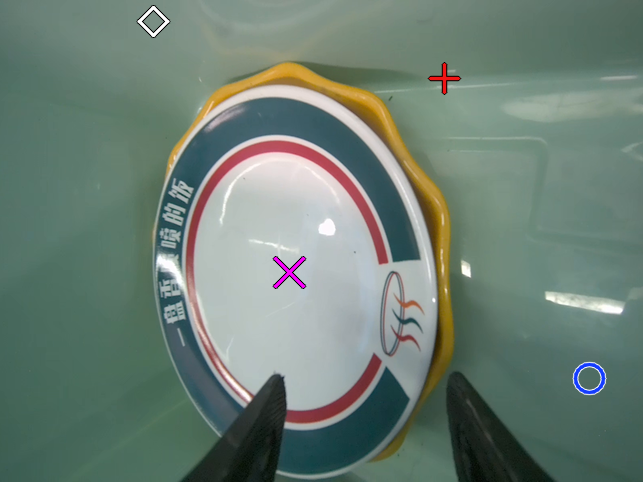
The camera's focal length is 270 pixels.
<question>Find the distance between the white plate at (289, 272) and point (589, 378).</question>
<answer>13.6 cm</answer>
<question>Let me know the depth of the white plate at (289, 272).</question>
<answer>Looks like 14.5 cm.</answer>
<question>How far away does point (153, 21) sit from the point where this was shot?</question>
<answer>Roughly 13.9 cm.</answer>
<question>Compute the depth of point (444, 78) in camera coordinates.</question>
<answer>11.1 cm or so.</answer>
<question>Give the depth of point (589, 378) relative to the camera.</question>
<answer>It's roughly 9.1 cm from the lens.</answer>
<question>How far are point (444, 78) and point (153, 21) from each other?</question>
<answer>~13.9 cm</answer>
